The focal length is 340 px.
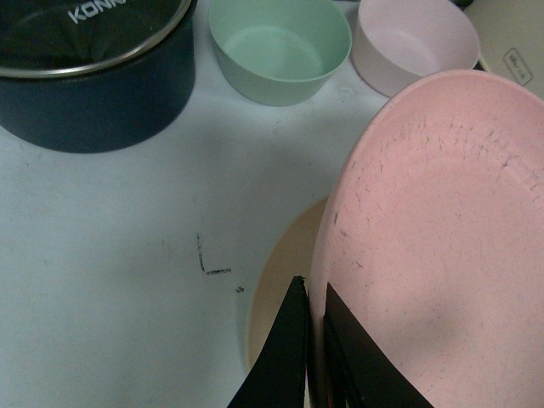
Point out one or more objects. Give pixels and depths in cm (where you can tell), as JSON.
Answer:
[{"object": "small pink bowl", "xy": [412, 37], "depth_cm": 35.4}, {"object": "green bowl", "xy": [281, 47], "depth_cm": 32.1}, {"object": "pink plate", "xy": [442, 221], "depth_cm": 15.1}, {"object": "beige plate", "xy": [285, 281]}]

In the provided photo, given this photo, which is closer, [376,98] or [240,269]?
[240,269]

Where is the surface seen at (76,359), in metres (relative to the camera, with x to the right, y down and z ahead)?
(-0.115, 0.089, 0.199)

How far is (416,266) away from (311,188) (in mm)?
145

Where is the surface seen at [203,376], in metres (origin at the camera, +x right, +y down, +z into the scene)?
(-0.042, 0.102, 0.206)

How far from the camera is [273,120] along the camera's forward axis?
0.963 feet

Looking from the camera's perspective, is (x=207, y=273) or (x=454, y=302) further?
(x=207, y=273)

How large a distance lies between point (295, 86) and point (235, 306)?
0.170 metres

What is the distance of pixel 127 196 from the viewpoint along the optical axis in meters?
0.245

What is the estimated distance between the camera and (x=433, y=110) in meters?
0.148

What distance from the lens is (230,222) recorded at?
0.251 meters

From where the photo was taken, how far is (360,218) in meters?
0.130

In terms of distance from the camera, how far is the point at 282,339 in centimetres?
7.4

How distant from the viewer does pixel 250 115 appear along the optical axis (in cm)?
29.1

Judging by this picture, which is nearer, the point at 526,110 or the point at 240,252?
the point at 526,110

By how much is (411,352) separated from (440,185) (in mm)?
76

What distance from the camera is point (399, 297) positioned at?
0.430 ft

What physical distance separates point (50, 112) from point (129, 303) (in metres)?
0.125
